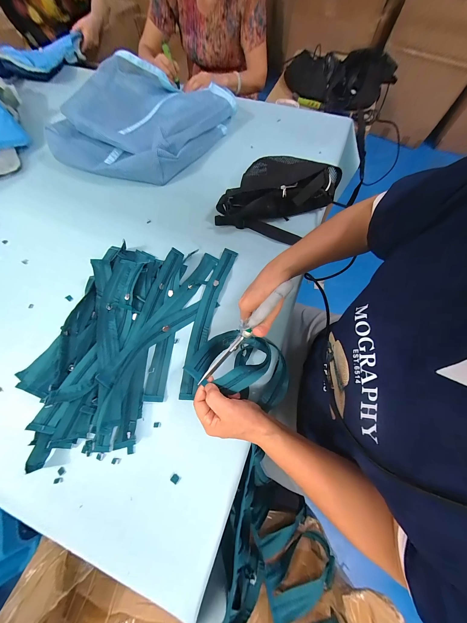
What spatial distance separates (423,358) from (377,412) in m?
0.07

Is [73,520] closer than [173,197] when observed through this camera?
Yes

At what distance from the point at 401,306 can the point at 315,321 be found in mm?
335

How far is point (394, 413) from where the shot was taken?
0.20 meters

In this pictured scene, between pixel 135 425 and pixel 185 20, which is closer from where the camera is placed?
pixel 135 425

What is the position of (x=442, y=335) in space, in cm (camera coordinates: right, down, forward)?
(17.7, 2.0, 18.2)

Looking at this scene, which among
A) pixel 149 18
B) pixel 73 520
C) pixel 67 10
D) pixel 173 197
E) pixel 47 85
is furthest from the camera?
pixel 67 10

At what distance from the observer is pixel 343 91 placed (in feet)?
2.75

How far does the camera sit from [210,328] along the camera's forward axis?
418mm

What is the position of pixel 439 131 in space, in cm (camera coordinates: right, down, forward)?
(169.1, -147.3, 176.1)

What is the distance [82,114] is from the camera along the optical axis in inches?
22.19

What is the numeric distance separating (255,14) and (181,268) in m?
0.99

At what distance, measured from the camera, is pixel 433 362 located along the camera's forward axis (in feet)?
0.60

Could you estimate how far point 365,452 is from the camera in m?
0.21

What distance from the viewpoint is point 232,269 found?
1.546 ft

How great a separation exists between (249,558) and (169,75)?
4.261 ft

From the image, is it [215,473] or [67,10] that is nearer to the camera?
[215,473]

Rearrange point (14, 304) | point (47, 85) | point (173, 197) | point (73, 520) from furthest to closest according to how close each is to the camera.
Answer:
point (47, 85)
point (173, 197)
point (14, 304)
point (73, 520)

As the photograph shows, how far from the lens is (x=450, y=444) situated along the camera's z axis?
0.15 meters

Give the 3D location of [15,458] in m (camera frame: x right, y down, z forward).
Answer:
(-0.336, 0.226, 0.331)

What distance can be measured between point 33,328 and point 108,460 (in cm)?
29.5

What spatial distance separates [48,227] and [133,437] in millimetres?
527

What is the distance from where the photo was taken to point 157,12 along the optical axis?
73.7cm
